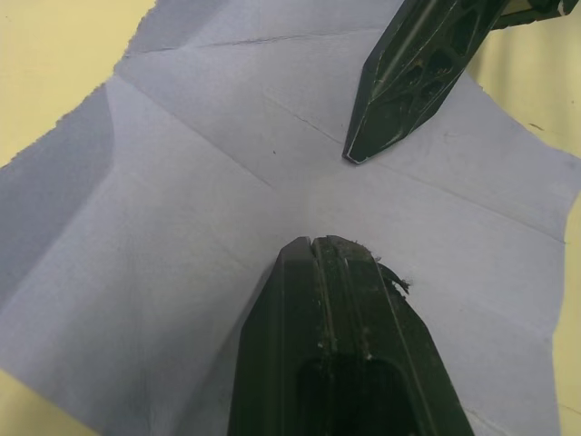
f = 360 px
### is pixel 217,163 closer than 30 centimetres to the camera
(Y/N)
Y

### Farther one, pixel 156,182 or pixel 219,50?
Pixel 219,50

### What distance is pixel 231,160 from the camera at in cm? Round it. Spell it out.
Eleven centimetres

### Tell me the distance from the camera to pixel 523,255. Give it in cm. Round it. Spell it out.
Eleven centimetres

### Please report the distance between the lens and pixel 485,172. Give it in cm. Round it. Spell it out.
Thirteen centimetres

